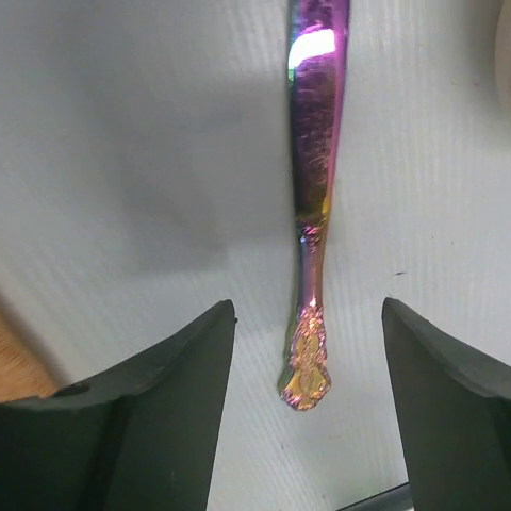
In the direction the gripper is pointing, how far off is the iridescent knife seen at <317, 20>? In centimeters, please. 5.1
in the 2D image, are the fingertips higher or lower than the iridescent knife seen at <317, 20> lower
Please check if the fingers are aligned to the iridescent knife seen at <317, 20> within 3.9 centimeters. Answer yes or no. no
